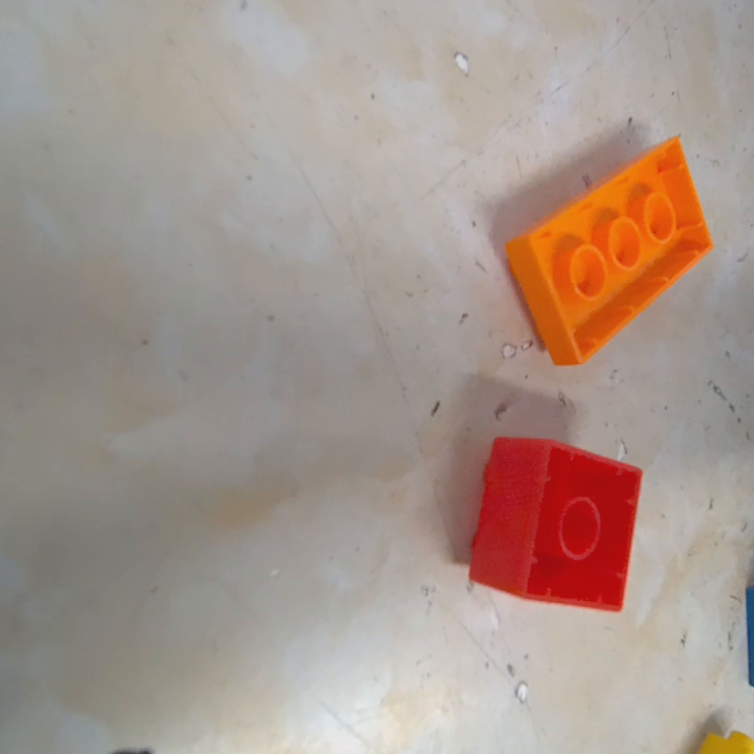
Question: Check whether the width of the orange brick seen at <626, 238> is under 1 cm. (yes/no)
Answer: No

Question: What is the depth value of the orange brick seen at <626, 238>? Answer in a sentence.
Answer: It's 17.7 cm away.

